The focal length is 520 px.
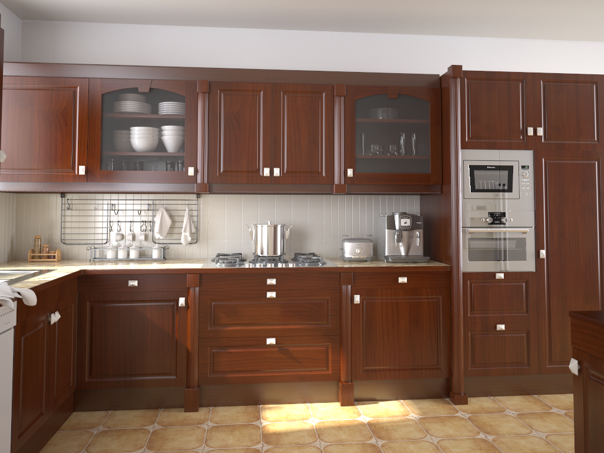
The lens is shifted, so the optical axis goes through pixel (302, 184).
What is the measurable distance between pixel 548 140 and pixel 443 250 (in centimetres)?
97

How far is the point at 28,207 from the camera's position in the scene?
3514 mm

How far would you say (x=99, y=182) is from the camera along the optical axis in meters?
3.12

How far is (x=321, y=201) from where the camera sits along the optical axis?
3723 mm

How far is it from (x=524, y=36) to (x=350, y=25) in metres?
1.35

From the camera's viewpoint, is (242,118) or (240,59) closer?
(242,118)

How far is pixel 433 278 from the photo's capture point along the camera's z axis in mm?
3187

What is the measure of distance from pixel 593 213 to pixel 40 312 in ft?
10.6

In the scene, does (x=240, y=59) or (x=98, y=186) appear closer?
(x=98, y=186)

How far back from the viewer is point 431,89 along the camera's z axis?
11.0 feet

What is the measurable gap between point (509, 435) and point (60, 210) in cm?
304

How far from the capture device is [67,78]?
3133mm

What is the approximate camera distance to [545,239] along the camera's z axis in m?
3.28

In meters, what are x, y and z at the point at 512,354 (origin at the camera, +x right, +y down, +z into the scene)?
(1.30, 1.05, 3.22)

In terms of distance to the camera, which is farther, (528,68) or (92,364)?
(528,68)

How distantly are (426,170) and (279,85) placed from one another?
1.08 metres

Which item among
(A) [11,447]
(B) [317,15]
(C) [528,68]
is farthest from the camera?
(C) [528,68]

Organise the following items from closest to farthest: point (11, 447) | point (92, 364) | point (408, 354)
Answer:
point (11, 447) → point (92, 364) → point (408, 354)

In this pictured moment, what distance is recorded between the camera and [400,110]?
11.0 ft

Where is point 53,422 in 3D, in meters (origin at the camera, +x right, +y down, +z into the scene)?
(-1.26, 1.21, 2.65)

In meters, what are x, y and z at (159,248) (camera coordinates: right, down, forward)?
(-0.95, 0.42, 3.47)

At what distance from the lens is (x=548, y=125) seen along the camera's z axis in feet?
10.9

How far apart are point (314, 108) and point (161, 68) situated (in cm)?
97
